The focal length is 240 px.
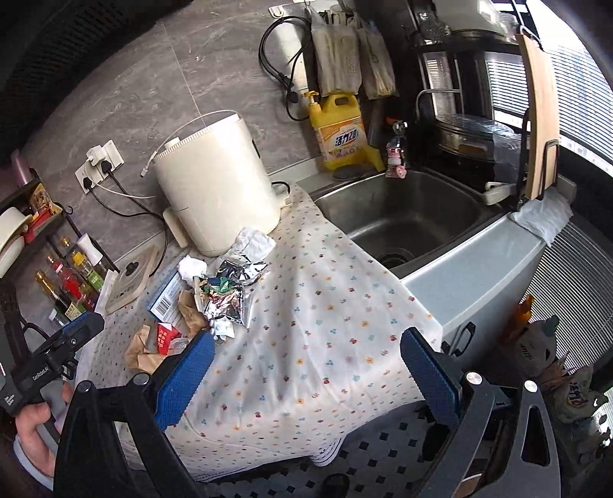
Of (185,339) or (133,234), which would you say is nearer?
(185,339)

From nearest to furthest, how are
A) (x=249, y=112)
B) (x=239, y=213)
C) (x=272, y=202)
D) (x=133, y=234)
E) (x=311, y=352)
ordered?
(x=311, y=352)
(x=239, y=213)
(x=272, y=202)
(x=249, y=112)
(x=133, y=234)

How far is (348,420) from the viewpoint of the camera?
0.27m

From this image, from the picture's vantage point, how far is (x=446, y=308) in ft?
0.82

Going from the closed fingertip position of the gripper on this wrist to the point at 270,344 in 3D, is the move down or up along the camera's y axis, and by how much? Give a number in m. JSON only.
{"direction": "down", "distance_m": 0.070}

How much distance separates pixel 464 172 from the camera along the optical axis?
0.41 m

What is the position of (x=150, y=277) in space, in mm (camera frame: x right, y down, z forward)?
(-415, 38, 526)

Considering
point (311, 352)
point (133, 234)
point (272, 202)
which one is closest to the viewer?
point (311, 352)

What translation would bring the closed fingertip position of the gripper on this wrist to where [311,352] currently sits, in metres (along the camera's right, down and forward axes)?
(0.005, 0.068, 0.131)

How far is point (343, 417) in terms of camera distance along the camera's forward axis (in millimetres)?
262

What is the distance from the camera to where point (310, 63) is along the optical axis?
0.48 m

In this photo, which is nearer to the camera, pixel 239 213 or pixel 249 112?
pixel 239 213

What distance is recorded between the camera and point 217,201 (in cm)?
40.0

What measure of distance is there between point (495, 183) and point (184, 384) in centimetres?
47.6

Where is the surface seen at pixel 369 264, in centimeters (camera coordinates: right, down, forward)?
(9.1, 0.3, 32.8)

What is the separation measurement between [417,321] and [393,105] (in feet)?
2.03

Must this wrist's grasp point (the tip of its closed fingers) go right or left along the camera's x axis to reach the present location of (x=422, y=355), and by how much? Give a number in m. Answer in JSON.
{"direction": "right", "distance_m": 0.047}

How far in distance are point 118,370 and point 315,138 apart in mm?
774

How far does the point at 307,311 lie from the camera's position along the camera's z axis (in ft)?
1.00

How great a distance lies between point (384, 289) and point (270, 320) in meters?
0.16

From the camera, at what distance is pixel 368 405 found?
26.4cm

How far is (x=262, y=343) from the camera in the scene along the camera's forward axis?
0.30 metres

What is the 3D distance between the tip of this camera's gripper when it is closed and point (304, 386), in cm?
14.4

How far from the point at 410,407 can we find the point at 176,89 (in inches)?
47.96

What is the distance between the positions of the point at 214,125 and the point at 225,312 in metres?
0.31

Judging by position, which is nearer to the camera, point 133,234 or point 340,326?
point 340,326

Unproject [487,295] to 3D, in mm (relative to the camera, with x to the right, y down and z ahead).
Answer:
(240, 44, 243)
